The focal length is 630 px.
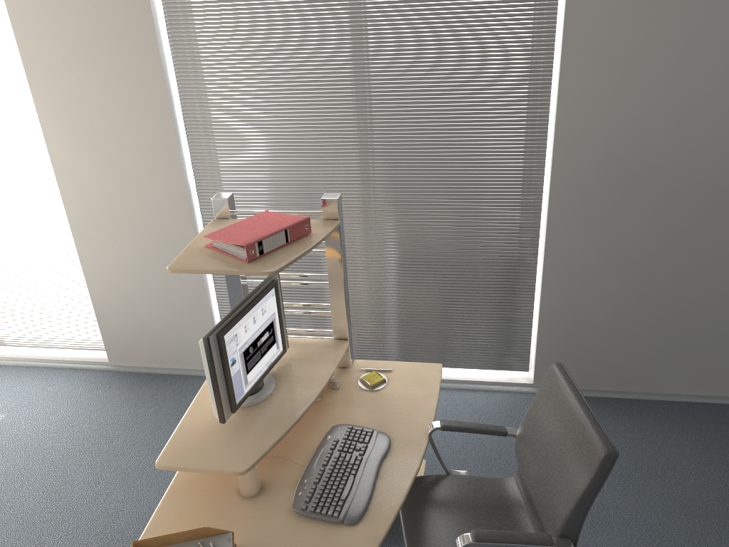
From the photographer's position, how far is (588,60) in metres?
2.96

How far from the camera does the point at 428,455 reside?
3418mm

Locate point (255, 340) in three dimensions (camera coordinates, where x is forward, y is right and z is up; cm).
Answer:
(244, -42, -26)

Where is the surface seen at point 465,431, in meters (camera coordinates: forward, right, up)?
(2.47, 0.40, -0.62)

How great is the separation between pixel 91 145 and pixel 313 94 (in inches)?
51.8

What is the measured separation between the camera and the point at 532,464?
232 cm

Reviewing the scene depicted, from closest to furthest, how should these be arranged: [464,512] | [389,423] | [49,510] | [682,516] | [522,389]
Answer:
[464,512]
[389,423]
[682,516]
[49,510]
[522,389]

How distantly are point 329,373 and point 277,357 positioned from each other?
23cm

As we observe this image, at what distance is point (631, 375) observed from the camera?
12.1ft

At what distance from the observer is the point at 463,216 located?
11.4 ft

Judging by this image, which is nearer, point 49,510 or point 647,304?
point 49,510

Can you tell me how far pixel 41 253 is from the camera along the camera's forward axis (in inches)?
159

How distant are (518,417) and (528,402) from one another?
16cm

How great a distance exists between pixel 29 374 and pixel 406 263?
107 inches

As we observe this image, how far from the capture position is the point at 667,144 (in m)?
3.08

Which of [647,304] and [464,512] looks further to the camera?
[647,304]

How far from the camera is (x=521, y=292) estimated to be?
144 inches

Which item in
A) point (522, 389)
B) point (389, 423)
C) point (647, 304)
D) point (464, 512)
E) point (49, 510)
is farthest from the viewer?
point (522, 389)

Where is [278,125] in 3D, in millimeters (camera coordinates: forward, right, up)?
(3406, -467, 797)

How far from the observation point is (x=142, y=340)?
164 inches

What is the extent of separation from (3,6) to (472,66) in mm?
2475

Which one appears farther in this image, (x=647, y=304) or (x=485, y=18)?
(x=647, y=304)

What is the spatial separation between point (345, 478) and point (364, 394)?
1.67 ft
